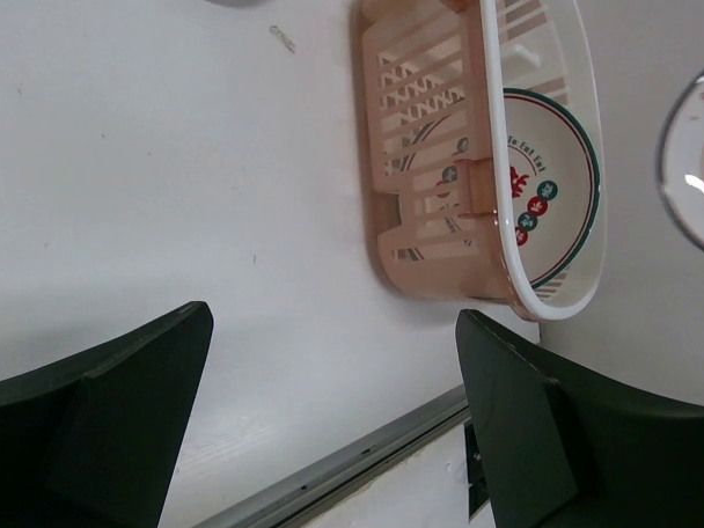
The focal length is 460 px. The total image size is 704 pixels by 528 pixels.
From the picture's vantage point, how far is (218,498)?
32.8cm

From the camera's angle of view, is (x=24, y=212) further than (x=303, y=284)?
No

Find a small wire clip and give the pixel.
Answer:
[283, 36]

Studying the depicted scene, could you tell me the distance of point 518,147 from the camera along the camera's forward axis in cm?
42.8

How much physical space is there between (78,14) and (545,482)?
348mm

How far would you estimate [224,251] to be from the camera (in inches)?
13.68

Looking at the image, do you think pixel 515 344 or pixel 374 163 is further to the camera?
pixel 374 163

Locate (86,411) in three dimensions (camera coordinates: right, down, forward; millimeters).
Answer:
(-48, 27, 81)

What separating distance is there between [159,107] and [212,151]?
0.048 meters

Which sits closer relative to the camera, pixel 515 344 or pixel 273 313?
pixel 515 344

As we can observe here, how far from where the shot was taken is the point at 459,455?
1.860 ft

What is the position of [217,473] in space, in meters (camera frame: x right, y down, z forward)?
(-0.098, 0.152, 0.329)

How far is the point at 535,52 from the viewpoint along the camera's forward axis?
1.945 ft

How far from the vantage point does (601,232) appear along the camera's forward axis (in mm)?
567

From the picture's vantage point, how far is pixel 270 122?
1.284ft

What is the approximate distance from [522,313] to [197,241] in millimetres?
269

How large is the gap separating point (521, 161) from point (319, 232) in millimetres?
201

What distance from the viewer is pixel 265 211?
0.381 m
